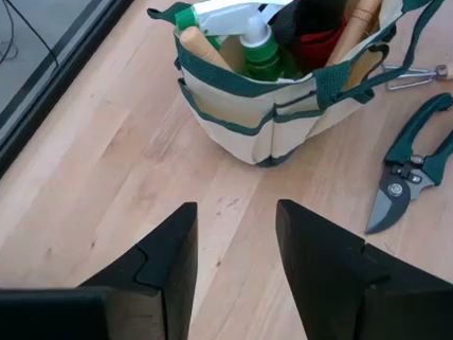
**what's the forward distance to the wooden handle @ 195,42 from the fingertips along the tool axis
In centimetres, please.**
18.0 cm.

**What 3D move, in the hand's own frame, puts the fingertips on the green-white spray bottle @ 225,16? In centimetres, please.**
Right by 0.8 cm; up by 6.4 cm; forward by 19.0 cm.

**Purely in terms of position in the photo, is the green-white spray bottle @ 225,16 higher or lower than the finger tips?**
Higher.

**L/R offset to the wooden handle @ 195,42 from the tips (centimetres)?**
Left by 1.6 cm.

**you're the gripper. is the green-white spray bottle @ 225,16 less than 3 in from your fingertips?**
No.

